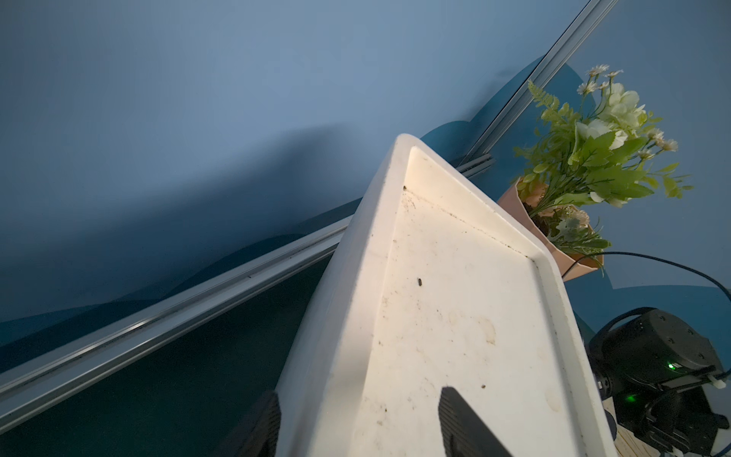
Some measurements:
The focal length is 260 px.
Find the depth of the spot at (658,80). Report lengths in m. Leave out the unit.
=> 0.493
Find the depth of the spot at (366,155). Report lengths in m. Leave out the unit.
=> 0.377
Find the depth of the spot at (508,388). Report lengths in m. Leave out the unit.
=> 0.163
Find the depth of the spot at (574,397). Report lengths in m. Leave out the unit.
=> 0.184
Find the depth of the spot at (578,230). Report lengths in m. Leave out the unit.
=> 0.465
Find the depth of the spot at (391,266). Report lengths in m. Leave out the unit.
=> 0.167
